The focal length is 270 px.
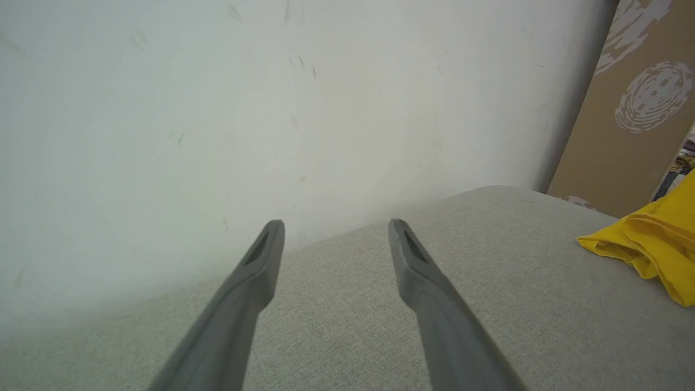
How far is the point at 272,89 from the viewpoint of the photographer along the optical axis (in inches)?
13.82

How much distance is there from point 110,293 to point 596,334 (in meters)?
0.527

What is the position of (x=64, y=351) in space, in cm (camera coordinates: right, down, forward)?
(-22.5, 13.0, 20.0)

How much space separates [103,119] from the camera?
0.273 m

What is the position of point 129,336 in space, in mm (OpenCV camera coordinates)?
(-178, 122, 213)

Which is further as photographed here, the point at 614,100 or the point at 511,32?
the point at 614,100

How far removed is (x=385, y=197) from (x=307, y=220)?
0.574 ft

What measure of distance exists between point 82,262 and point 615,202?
3.650 ft

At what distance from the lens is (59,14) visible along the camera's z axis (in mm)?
223

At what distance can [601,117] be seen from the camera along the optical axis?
696mm

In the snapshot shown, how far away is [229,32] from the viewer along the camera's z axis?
0.300 meters

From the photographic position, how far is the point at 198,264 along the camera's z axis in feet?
1.288

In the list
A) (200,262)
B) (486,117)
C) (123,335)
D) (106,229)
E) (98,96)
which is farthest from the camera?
(486,117)

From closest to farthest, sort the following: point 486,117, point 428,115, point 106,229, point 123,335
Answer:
point 123,335 < point 106,229 < point 428,115 < point 486,117

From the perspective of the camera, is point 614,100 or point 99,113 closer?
point 99,113

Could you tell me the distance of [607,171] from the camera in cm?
69.9

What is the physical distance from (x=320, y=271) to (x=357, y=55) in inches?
12.30

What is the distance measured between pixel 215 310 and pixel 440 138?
58.0cm

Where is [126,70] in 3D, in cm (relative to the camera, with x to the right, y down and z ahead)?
(-22.5, -12.4, 26.6)

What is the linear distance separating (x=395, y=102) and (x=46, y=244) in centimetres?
51.3

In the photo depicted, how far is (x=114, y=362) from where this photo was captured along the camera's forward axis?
0.622 ft

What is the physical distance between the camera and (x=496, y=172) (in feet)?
2.486

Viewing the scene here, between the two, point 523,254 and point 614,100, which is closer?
point 523,254
